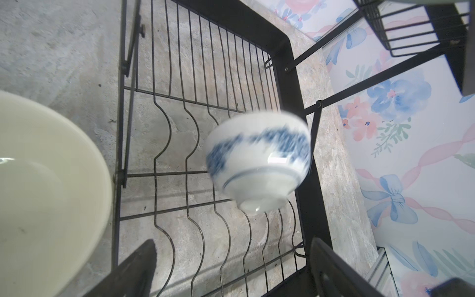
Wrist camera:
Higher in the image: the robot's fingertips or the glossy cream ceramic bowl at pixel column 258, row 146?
The glossy cream ceramic bowl at pixel column 258, row 146.

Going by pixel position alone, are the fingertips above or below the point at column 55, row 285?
Above.

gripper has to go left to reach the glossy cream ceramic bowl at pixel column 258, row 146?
No.

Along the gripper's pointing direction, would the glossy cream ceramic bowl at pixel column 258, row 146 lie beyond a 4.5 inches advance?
No.

